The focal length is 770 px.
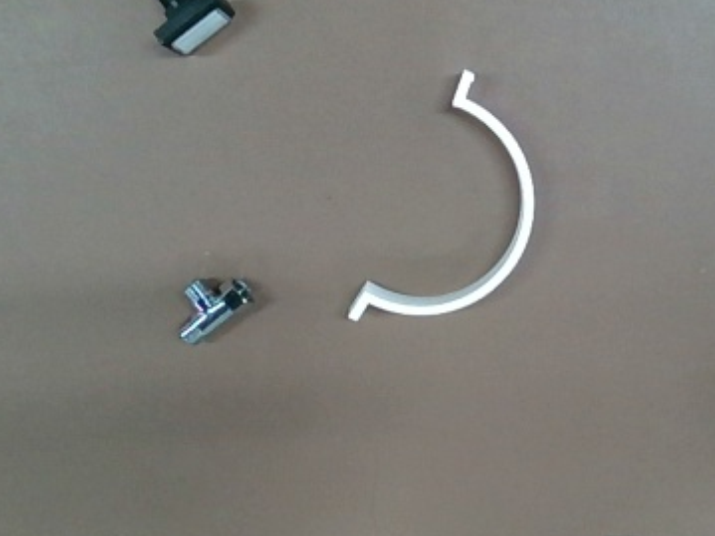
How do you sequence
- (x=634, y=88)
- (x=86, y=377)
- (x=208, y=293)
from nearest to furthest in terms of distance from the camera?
(x=634, y=88), (x=208, y=293), (x=86, y=377)

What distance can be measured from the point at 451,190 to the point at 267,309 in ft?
0.537

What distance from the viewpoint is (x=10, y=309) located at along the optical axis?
1.996 feet

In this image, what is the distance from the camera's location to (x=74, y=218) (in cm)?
59.1

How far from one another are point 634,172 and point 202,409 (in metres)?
0.372

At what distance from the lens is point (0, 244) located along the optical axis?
600 mm

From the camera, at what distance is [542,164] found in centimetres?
55.0

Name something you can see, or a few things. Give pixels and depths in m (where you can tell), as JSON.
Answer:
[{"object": "small metal fitting", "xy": [212, 305], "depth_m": 0.573}, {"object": "white half-ring", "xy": [526, 204]}]

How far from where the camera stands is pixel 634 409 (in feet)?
1.890

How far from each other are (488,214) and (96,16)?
0.313 metres

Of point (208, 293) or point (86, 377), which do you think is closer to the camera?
point (208, 293)

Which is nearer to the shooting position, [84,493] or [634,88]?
[634,88]

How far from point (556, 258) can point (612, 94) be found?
12.4 centimetres

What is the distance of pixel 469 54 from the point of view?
0.542 meters

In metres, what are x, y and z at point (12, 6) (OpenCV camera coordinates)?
(-0.242, -0.185, 0.567)

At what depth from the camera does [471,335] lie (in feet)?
1.896

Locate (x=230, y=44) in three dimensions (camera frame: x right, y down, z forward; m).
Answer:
(-0.089, -0.158, 0.557)

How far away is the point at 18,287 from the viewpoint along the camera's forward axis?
0.605m
